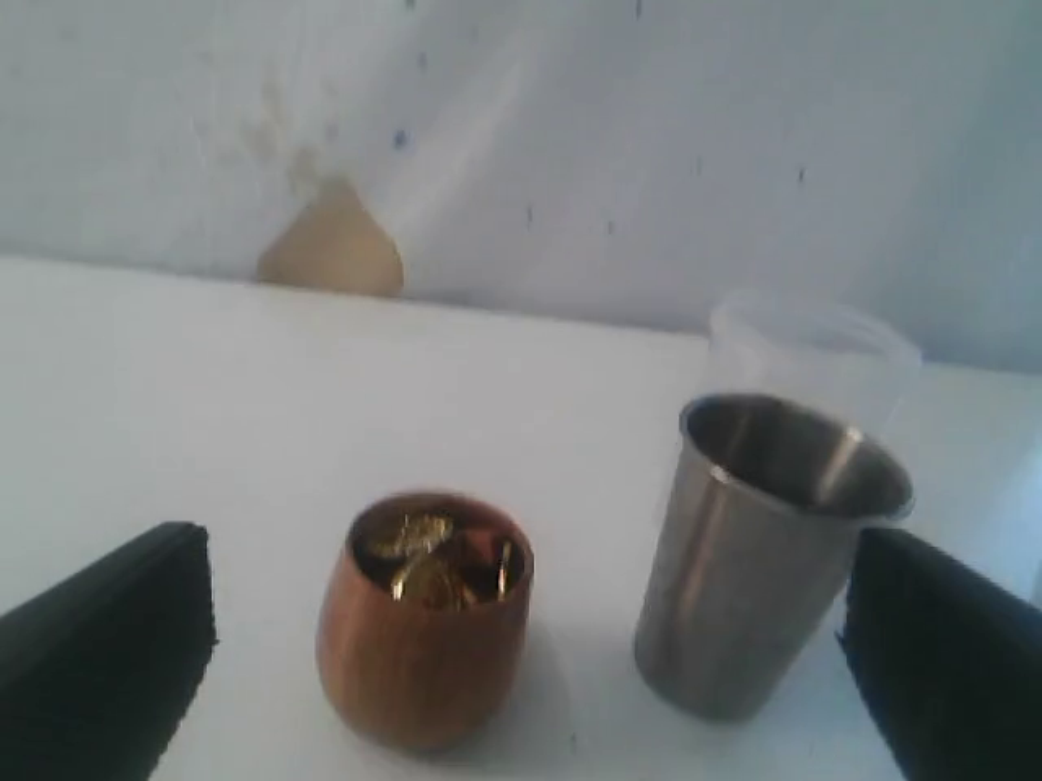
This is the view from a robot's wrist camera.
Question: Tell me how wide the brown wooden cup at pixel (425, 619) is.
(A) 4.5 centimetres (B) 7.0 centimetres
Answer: B

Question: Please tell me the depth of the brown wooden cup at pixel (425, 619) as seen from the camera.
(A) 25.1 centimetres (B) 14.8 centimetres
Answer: A

